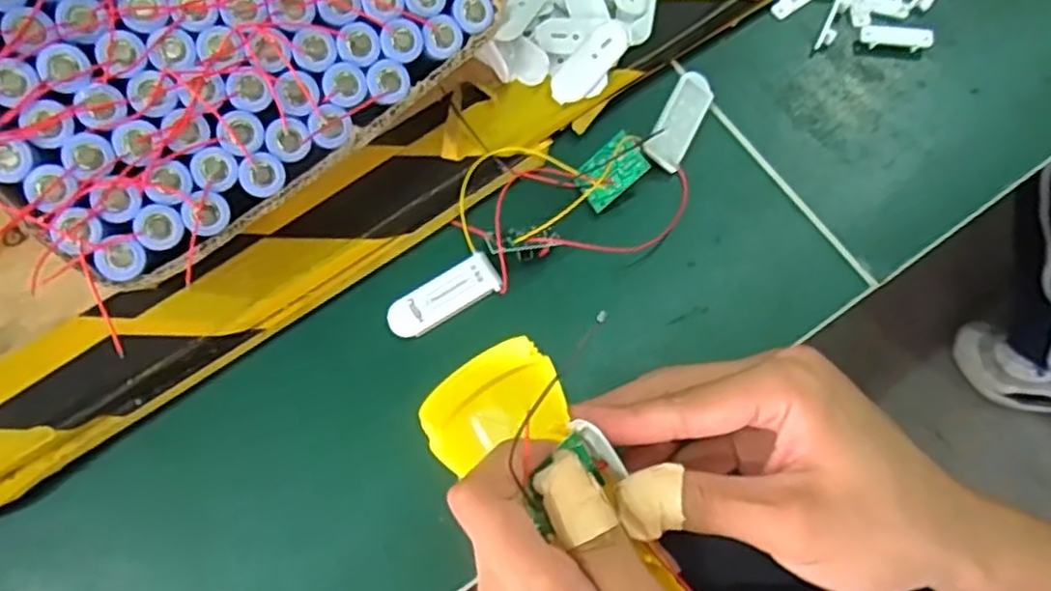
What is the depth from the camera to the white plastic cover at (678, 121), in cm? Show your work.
Edges: (705, 77), (656, 164)
Physical size parallel to the image plane ≈ 5.2 cm
Size in pixels = √((705 − 656)² + (164 − 77)²) = 100 px
Focal length ≈ 720 px
Depth = focal length × physical size / size in pixels = 720 × 5.2 / 100 = 37.4 cm
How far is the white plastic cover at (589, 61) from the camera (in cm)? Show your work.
Edges: (623, 24), (554, 100)
Physical size parallel to the image plane ≈ 5.3 cm
Size in pixels = √((623 − 554)² + (100 − 24)²) = 103 px
Depth = focal length × physical size / size in pixels = 720 × 5.3 / 103 = 37.0 cm
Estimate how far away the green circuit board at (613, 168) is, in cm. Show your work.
Edges: (586, 200), (641, 150)
Physical size parallel to the image plane ≈ 3.8 cm
Size in pixels = √((641 − 586)² + (200 − 150)²) = 74 px
Depth = focal length × physical size / size in pixels = 720 × 3.8 / 74 = 37.0 cm
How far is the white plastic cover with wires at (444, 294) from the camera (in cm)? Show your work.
Edges: (390, 331), (494, 267)
Physical size parallel to the image plane ≈ 6.0 cm
Size in pixels = √((494 − 390)² + (331 − 267)²) = 122 px
Depth = focal length × physical size / size in pixels = 720 × 6.0 / 122 = 35.4 cm
